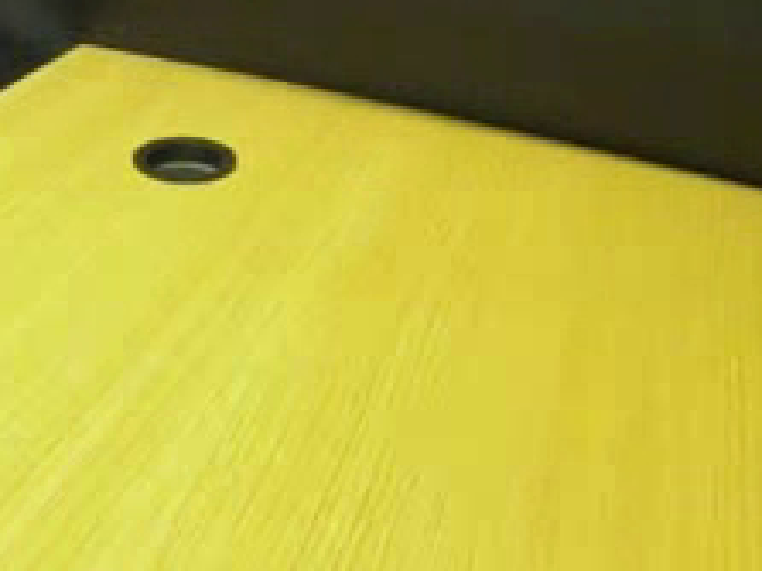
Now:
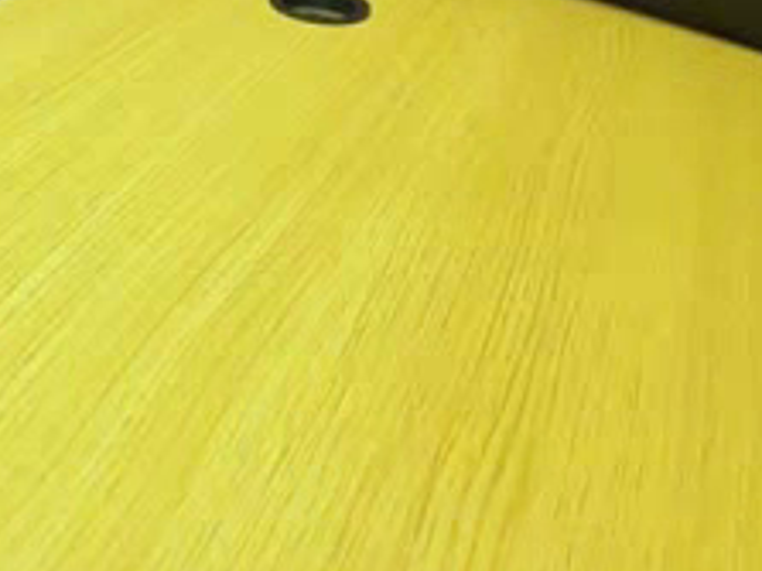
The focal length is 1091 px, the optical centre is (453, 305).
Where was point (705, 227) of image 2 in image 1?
[579, 371]
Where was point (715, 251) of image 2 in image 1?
[588, 397]
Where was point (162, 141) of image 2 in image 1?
[13, 322]
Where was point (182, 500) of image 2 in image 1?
out of view
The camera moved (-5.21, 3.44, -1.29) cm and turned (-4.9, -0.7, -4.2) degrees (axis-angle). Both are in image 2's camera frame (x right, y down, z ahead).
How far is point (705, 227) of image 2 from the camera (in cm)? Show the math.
Match in image 1: (579, 371)
Lens distortion: too large to triangulate
Depth by eye ≈ 45.7 cm
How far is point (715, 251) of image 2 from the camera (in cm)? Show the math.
Match in image 1: (588, 397)
Lens distortion: too large to triangulate
Depth by eye ≈ 44.4 cm
